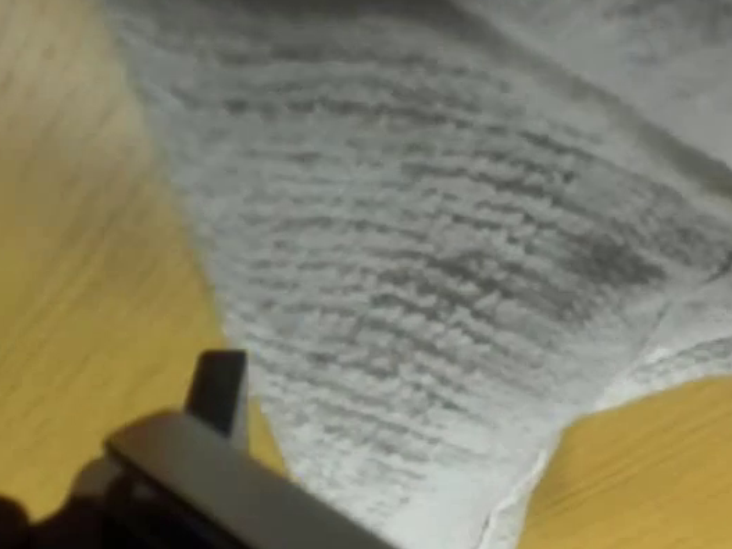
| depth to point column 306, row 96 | 14.6 centimetres. |
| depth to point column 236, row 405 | 13.4 centimetres. |
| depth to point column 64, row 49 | 14.5 centimetres. |
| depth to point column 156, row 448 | 11.7 centimetres. |
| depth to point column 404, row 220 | 16.4 centimetres. |
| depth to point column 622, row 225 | 16.2 centimetres. |
